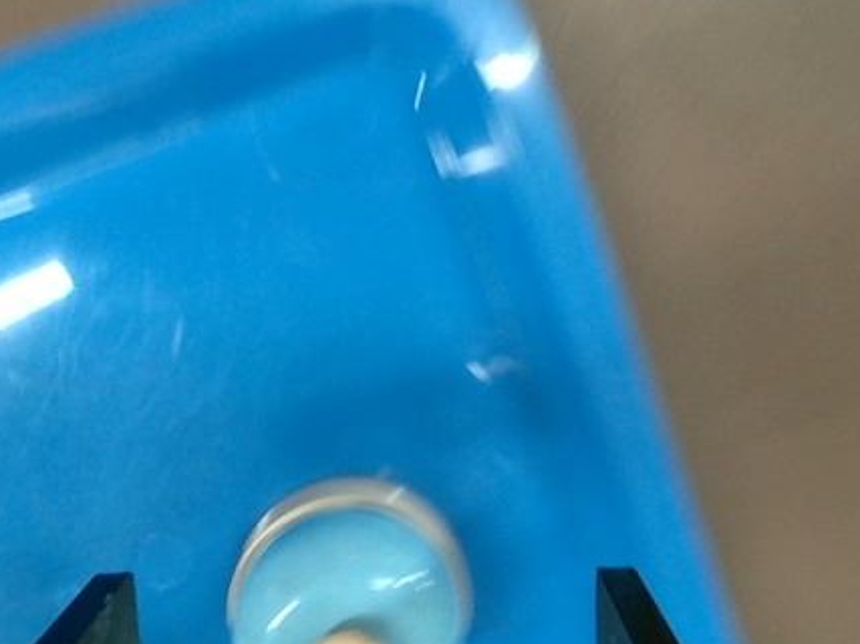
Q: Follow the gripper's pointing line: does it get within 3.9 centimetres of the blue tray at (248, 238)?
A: No
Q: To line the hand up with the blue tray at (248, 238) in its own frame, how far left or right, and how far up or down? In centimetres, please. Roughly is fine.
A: Left by 3 centimetres, up by 7 centimetres
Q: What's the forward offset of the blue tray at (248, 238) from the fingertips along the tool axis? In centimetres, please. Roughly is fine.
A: 5 centimetres
